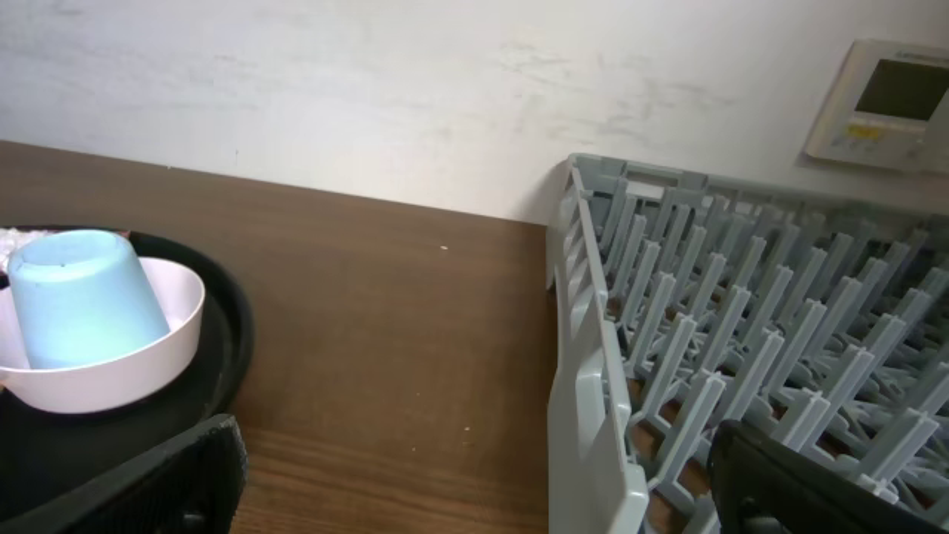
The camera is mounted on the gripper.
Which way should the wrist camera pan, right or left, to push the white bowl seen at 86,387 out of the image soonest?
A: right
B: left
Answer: A
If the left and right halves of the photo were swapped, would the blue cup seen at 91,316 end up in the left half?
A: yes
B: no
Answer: B
